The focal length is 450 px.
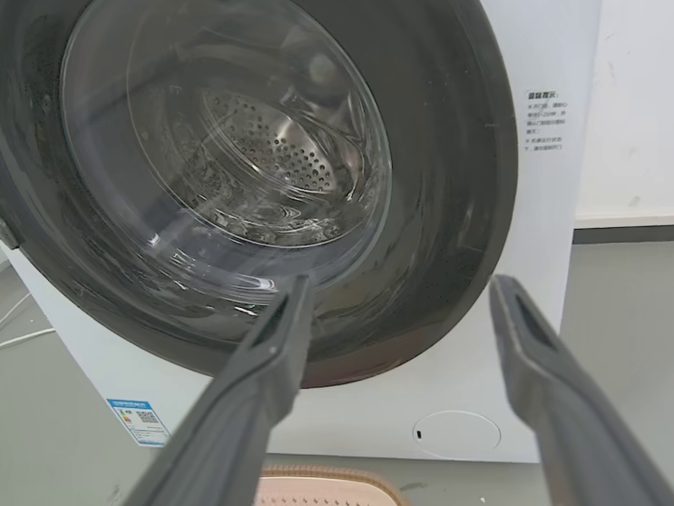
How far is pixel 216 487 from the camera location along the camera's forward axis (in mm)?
71

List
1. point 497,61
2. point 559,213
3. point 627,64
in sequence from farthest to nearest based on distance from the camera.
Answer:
point 627,64
point 559,213
point 497,61

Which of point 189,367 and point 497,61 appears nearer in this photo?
point 497,61

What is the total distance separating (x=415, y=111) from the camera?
33.0 centimetres

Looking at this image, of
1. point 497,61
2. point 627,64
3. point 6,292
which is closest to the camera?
point 497,61

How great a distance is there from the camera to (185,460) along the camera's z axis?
7.3 cm

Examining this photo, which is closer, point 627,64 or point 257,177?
point 257,177

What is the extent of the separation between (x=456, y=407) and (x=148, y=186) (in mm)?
439

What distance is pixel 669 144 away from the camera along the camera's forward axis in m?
0.843

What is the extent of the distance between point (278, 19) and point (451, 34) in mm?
143

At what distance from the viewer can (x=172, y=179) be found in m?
0.497

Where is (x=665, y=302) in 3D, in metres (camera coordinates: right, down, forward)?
(0.641, 0.095, 0.798)

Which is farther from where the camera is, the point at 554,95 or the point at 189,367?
the point at 189,367

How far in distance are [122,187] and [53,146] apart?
0.067 metres

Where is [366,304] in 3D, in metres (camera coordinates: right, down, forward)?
(0.030, 0.051, 0.445)

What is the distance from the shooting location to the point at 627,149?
87.0cm

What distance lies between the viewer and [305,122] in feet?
1.435

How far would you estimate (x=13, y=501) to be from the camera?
75.5 cm

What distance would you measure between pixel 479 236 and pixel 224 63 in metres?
0.269

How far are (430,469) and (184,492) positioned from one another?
0.645m

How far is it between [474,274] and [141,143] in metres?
0.353

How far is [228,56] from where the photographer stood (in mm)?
406

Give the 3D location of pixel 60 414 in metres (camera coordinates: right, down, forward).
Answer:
(-0.524, 0.308, 0.901)
